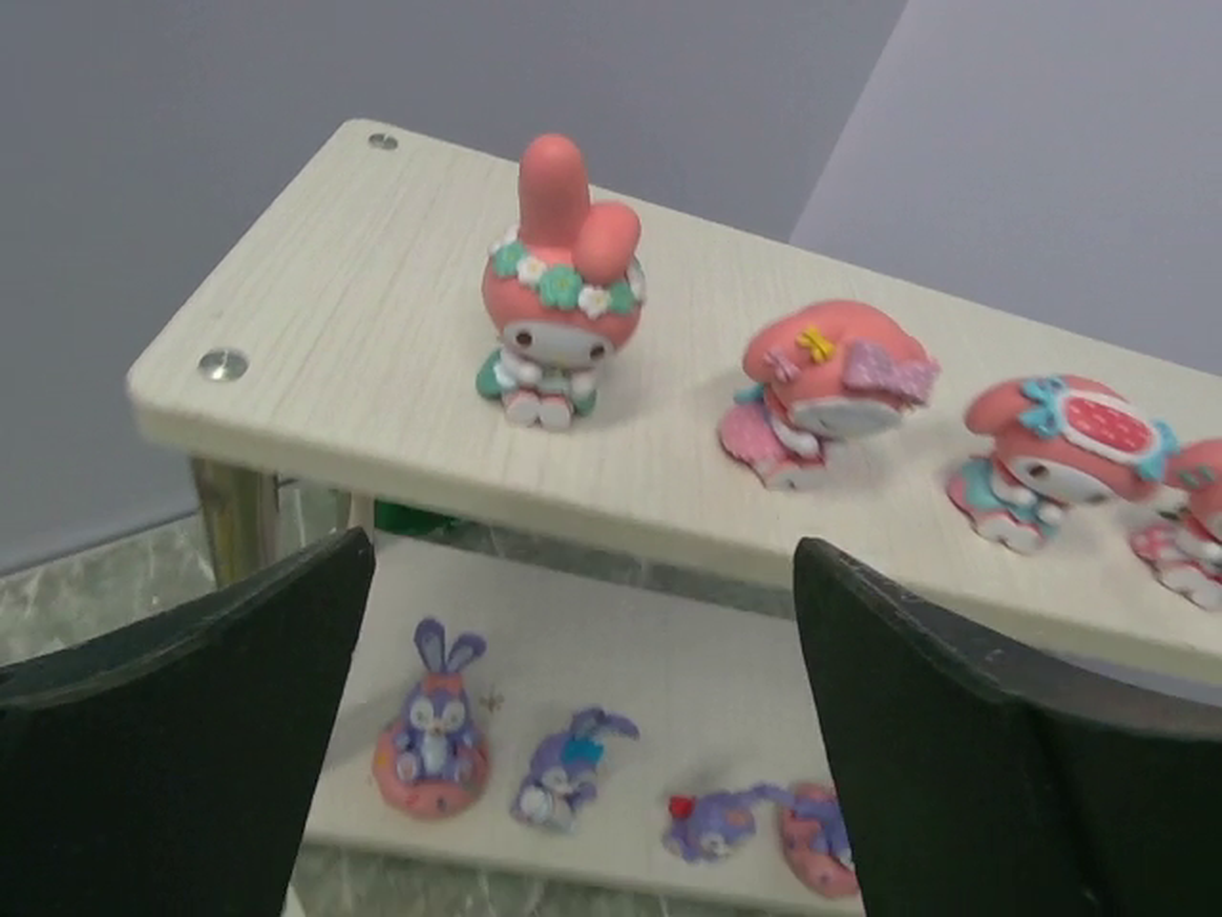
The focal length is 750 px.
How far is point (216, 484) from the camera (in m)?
0.22
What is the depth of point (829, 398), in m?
0.20
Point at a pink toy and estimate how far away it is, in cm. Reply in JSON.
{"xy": [562, 276], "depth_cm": 18.7}
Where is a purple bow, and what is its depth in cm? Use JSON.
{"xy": [871, 371], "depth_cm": 19.3}
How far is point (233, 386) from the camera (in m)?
0.20
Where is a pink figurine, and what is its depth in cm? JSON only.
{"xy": [1072, 444], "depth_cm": 21.1}
